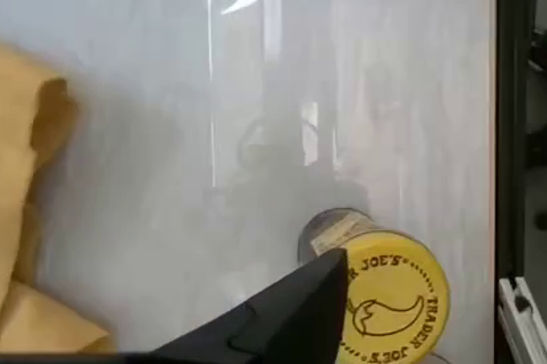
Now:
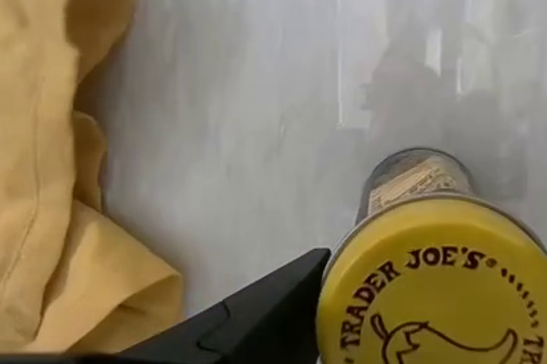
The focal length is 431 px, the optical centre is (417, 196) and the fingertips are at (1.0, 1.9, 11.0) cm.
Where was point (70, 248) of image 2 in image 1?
[4, 320]
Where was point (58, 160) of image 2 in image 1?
[2, 244]
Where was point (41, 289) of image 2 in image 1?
out of view
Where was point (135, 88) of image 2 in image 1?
[73, 182]
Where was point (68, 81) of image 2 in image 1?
[25, 179]
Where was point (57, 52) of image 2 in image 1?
[18, 157]
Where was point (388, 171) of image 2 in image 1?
[320, 226]
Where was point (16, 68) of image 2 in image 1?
out of view
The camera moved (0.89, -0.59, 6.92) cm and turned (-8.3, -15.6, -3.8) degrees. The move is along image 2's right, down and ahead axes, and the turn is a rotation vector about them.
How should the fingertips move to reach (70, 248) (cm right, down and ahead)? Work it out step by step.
Same point in image 1: (4, 320)
Lens distortion: small
With the camera's turn undone = (4, 320) rotated by (8.3, 15.6, 3.8) degrees = (189, 220)
Shift in x = 189 - 70 = 119 px
Pixels from centre = 189 - 417 = -228 px
Depth = (focal length * move right - pixels from centre * move ahead) / shift = (431 * 0.89 - (-228) * 6.92) / 119 = (383.59 - (-1577.76)) / 119 = 1961.35 / 119 = 16.5 cm
Right of the camera: about -13.5 cm
Down from the camera: about 2.0 cm
Offset = (right, down, depth) - fingertips = (-13.5, 2.0, 16.5) - (1.0, 1.9, 11.0) = (-14.5, 0.1, 5.5) cm
Would the fingertips close on that exact spot? no
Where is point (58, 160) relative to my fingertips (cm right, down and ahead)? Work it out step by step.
Same point in image 1: (2, 244)
Lens distortion: small
With the camera's turn undone = (2, 244) rotated by (8.3, 15.6, 3.8) degrees = (185, 159)
Shift in x = 185 - 58 = 127 px
Pixels from centre = 185 - 417 = -232 px
Depth = (focal length * move right - pixels from centre * move ahead) / shift = (431 * 0.89 - (-232) * 6.92) / 127 = (383.59 - (-1605.44)) / 127 = 1989.03 / 127 = 15.7 cm
Right of the camera: about -13.3 cm
Down from the camera: about -1.3 cm
Offset = (right, down, depth) - fingertips = (-13.3, -1.3, 15.7) - (1.0, 1.9, 11.0) = (-14.3, -3.2, 4.7) cm
Would the fingertips close on that exact spot? no
